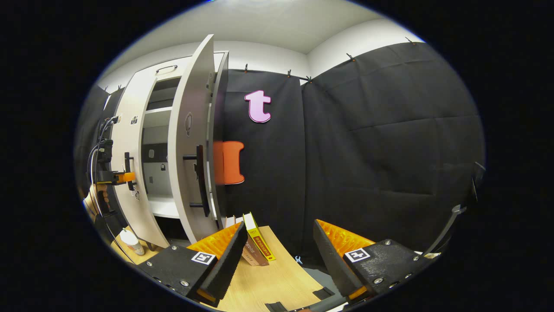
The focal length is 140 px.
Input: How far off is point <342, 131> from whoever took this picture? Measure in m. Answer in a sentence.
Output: The distance between the lens and point <342, 131> is 0.854 meters.
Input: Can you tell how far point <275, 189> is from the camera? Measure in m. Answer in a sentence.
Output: The camera is separated from point <275, 189> by 1.025 meters.
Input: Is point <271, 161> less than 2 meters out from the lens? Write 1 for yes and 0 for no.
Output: 1
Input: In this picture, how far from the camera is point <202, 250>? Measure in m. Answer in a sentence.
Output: From the lens, point <202, 250> is about 0.073 meters away.
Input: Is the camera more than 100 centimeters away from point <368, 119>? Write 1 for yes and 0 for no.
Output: 0
